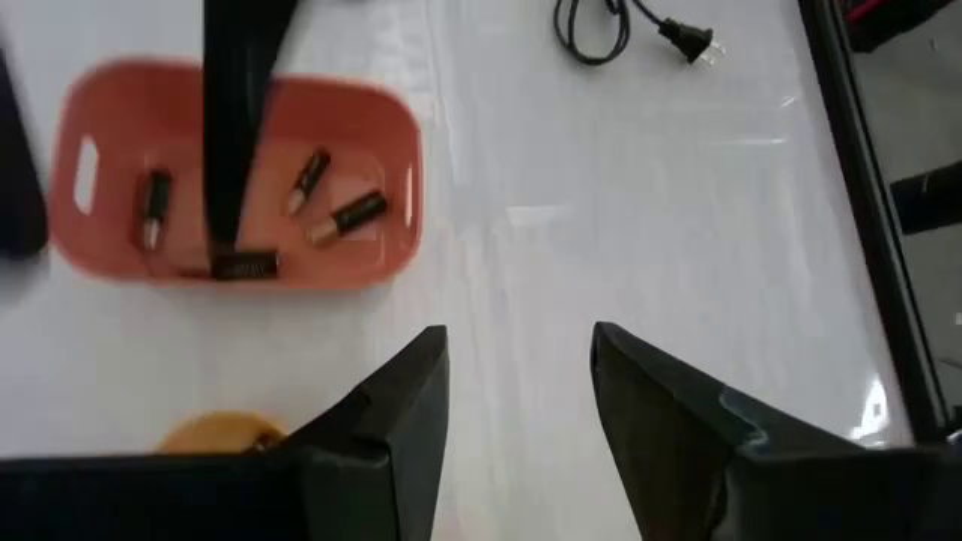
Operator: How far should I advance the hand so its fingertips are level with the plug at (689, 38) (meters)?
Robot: 0.306
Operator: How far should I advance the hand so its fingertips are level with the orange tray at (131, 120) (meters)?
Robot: 0.152
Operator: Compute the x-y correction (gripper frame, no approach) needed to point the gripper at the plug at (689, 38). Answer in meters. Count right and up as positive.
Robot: (0.145, 0.090)
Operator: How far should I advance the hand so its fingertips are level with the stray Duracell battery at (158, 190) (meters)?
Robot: 0.156
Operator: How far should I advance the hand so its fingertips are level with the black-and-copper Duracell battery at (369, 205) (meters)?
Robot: 0.176
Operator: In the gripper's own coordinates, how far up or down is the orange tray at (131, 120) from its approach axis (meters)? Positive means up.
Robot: 0.041
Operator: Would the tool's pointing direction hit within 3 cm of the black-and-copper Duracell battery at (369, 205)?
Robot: no
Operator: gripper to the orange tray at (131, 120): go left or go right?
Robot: left
